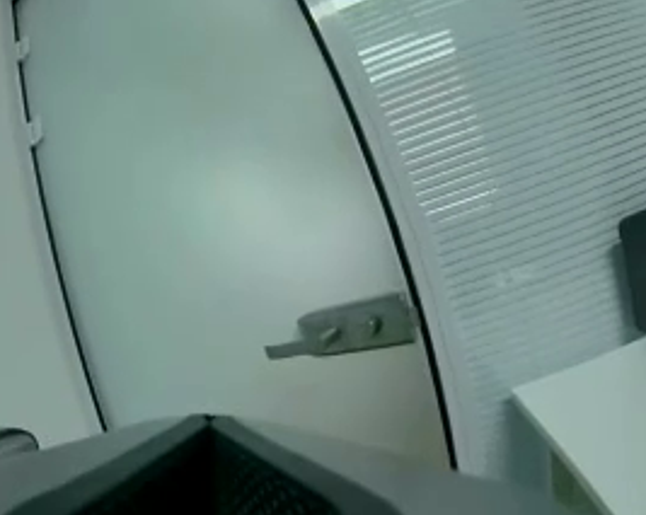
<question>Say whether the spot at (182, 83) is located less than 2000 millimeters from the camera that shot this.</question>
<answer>Yep</answer>
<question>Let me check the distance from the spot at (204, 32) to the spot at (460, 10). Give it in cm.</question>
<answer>From the spot at (204, 32) to the spot at (460, 10) it is 59 centimeters.</answer>
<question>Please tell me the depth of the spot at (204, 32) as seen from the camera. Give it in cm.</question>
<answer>From the lens, the spot at (204, 32) is about 77 centimeters away.</answer>
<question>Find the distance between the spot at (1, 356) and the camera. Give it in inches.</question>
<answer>Seen from the camera, the spot at (1, 356) lies at a depth of 31 inches.</answer>
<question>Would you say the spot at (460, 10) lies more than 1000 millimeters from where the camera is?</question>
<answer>Nope</answer>
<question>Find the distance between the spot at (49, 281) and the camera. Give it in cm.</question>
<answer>The z-distance from the camera to the spot at (49, 281) is 81 centimeters.</answer>
